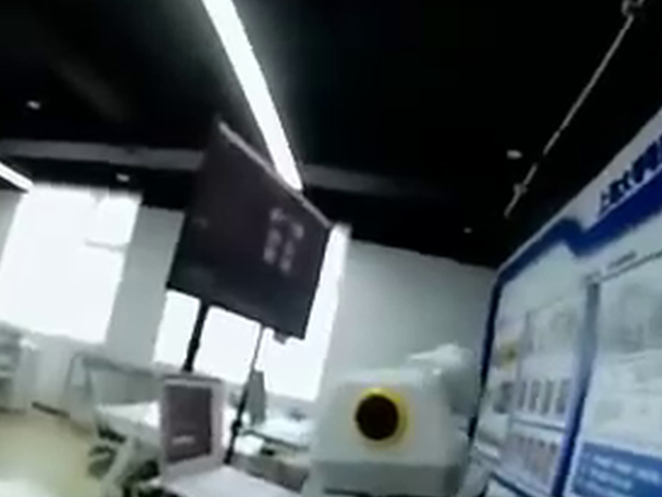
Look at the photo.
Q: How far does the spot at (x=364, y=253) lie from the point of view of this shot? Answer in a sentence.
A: I'd say 5.06 metres.
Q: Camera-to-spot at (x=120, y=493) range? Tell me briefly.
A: Looks like 2.09 metres.
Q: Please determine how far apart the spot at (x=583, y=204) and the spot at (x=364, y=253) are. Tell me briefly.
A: Roughly 2.53 metres in a straight line.
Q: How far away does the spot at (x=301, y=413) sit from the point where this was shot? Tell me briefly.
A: 4.51 metres, roughly.
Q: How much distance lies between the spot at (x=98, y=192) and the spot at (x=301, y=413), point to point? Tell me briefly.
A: approx 3.30 metres
